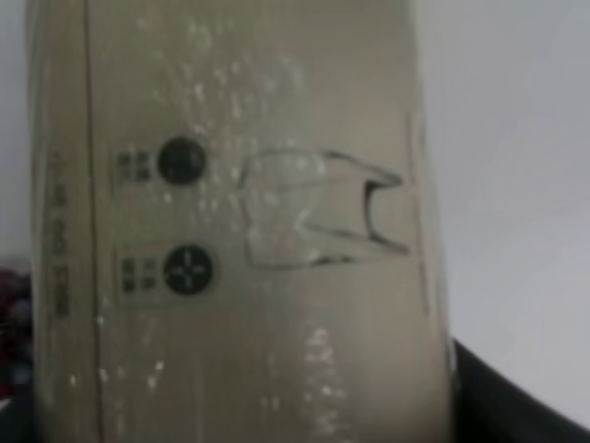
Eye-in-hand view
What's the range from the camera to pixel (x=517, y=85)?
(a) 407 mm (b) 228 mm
(a) 407 mm

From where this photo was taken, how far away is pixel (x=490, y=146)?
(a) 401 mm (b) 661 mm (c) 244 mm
(a) 401 mm

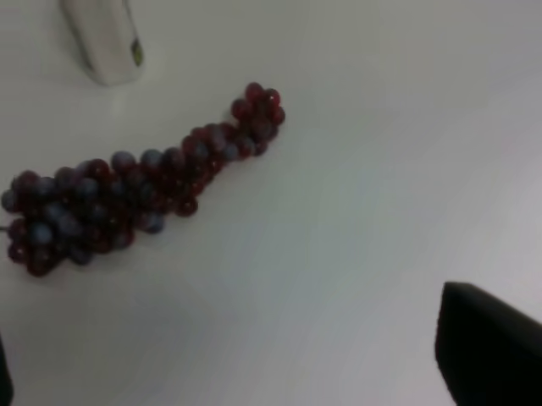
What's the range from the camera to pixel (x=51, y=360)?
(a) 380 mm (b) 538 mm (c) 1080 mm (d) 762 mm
(a) 380 mm

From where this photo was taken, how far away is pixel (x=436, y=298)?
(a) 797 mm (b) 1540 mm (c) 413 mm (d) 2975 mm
(c) 413 mm

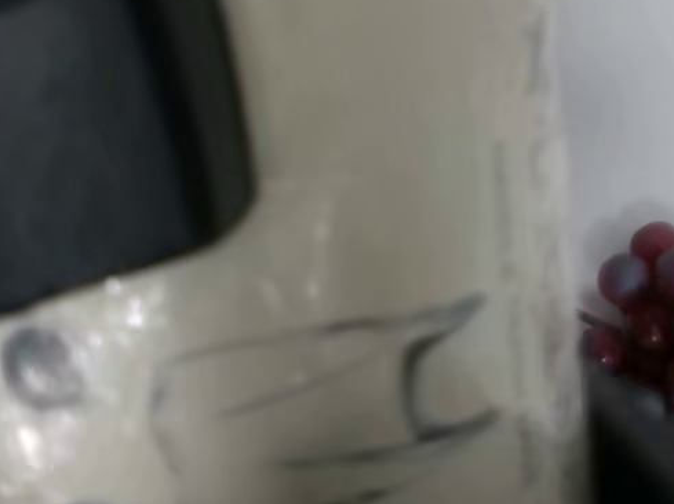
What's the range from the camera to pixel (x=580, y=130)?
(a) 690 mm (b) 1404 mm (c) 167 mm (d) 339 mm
(d) 339 mm

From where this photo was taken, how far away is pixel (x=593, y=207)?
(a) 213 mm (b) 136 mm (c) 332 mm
(c) 332 mm

